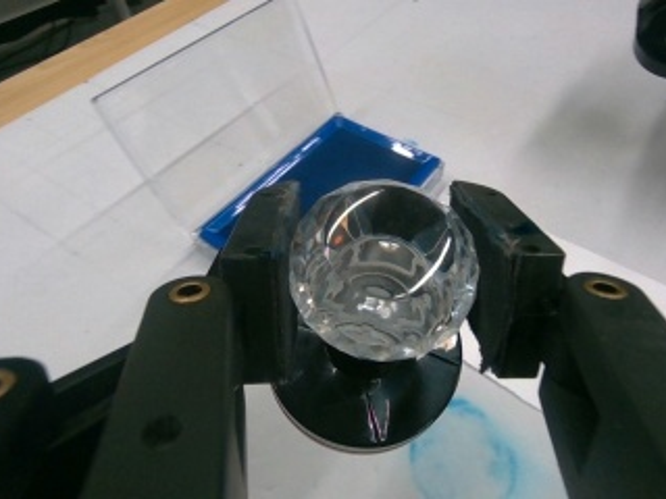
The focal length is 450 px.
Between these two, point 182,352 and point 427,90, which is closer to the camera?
point 182,352

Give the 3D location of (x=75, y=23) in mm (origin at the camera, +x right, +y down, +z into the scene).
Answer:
(-968, -854, 1738)

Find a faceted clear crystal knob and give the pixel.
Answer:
(383,269)

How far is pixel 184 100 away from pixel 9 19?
167.6cm

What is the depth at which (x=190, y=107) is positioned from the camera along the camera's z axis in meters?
0.248

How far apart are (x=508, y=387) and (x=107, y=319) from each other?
208mm

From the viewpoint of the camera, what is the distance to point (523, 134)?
32.2 cm

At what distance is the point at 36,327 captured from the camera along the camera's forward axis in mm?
243

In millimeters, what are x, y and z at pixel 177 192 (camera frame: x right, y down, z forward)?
(-101, -37, 299)

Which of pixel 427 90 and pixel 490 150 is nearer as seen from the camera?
pixel 490 150

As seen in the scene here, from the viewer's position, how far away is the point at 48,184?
0.312m

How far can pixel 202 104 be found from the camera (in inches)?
10.00

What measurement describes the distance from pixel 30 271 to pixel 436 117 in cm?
28.6

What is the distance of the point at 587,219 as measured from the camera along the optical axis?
0.889 ft

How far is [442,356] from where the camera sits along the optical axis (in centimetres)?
11.1

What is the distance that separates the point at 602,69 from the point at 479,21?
0.123 meters

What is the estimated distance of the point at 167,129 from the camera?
0.241m

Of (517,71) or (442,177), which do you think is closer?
(442,177)
